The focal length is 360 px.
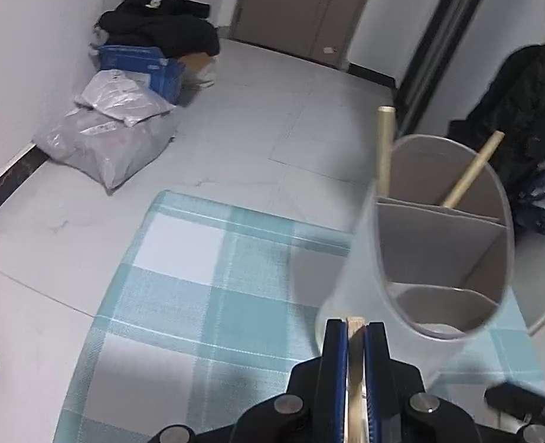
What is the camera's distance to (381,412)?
0.074 m

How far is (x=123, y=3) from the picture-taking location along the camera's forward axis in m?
1.068

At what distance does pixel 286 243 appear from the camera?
0.380 m

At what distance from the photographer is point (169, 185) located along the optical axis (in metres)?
1.080

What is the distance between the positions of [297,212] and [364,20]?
1.758 metres

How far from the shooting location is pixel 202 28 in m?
1.257

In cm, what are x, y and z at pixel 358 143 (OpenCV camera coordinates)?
(37.3, -35.1, 156.0)

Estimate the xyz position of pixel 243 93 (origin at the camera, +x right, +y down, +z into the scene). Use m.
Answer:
(-0.160, -0.622, 1.704)

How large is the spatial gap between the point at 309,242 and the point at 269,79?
173.4 cm

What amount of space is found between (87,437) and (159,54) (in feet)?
3.891

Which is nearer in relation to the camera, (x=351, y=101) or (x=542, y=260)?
(x=542, y=260)

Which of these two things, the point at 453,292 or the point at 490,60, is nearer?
the point at 453,292

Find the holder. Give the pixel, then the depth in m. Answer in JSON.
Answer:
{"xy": [435, 231], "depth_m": 0.225}

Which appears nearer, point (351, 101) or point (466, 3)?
point (466, 3)

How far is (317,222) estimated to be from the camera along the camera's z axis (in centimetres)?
109.1

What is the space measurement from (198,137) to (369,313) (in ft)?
3.949

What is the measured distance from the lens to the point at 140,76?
3.840 ft

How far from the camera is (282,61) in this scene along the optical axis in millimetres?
2242
